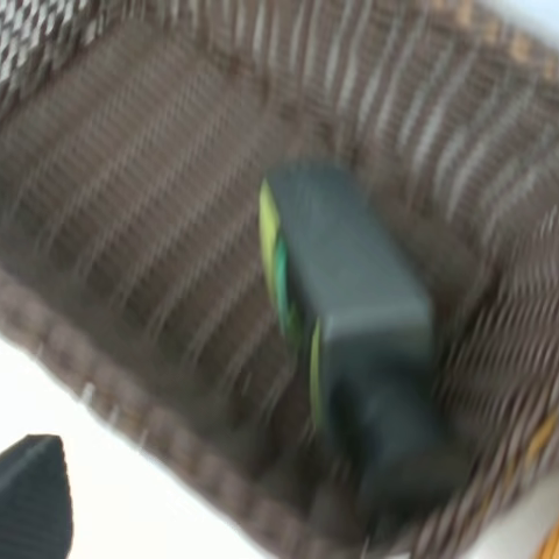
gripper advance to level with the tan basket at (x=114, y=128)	10.3 inches
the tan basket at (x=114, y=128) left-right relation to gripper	left
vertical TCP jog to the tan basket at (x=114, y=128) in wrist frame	up: 0.4 inches
